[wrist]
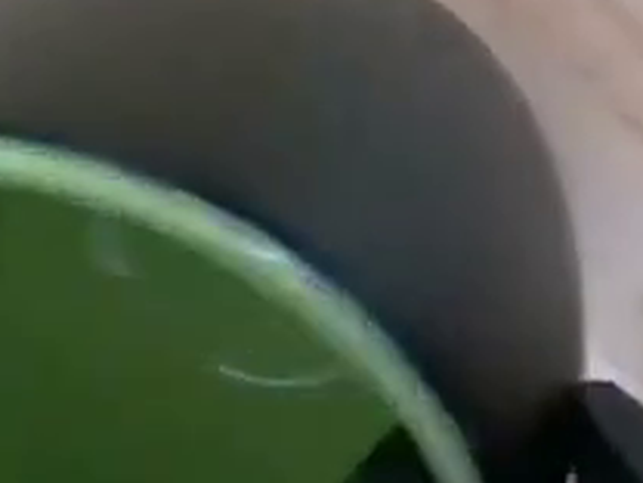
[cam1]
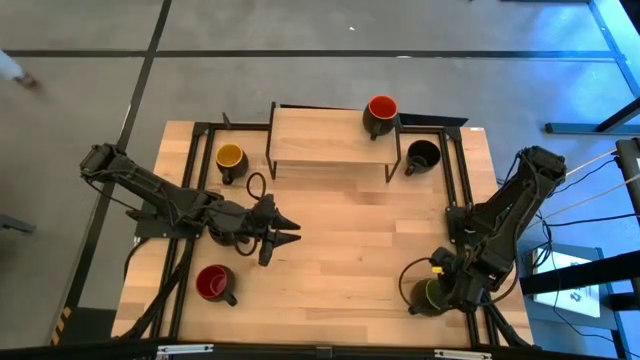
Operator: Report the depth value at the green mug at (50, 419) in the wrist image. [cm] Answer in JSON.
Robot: {"value_cm": 14.6}
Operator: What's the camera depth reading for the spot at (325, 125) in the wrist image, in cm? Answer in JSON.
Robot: {"value_cm": 9.2}
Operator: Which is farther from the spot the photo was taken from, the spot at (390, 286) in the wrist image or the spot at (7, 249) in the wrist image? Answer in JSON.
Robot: {"value": "spot at (7, 249) in the wrist image"}
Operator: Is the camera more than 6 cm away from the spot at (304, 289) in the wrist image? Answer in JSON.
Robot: {"value": true}
